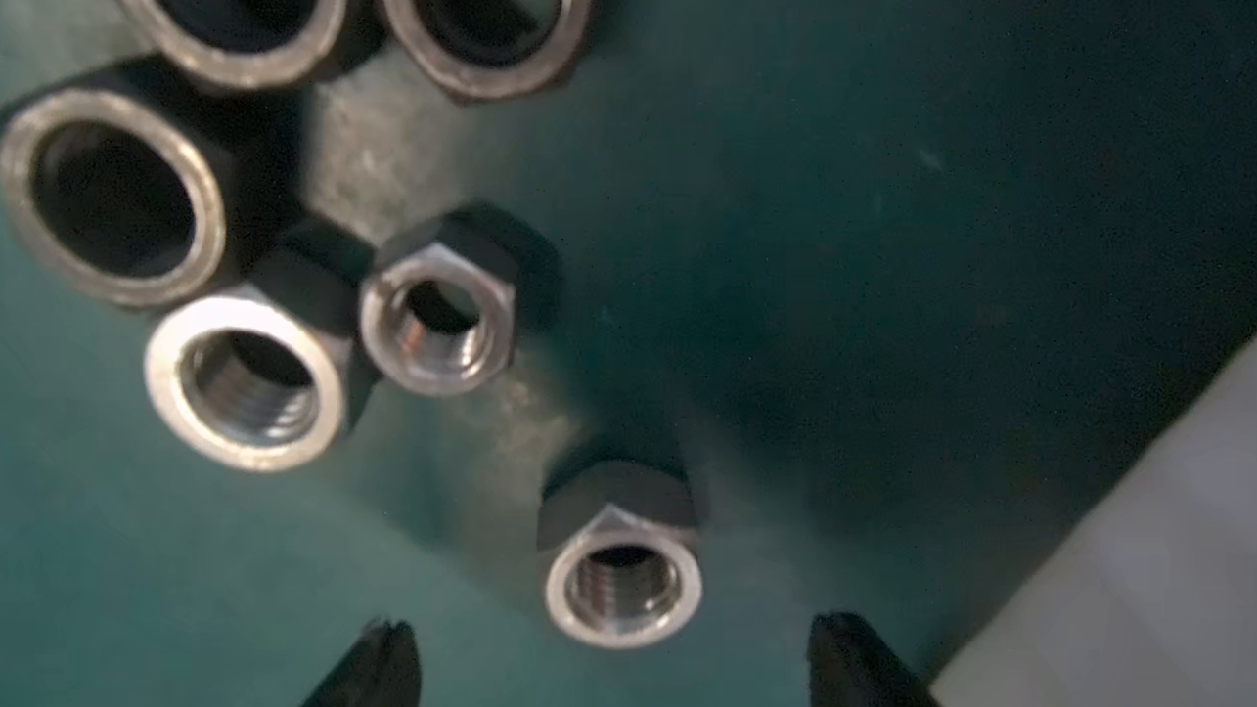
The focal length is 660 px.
[INFO] the grey hex nut at pixel (256, 371) physical width: 2.6 centimetres.
[INFO] depth to the grey hex nut at pixel (256, 371): 8.8 centimetres.
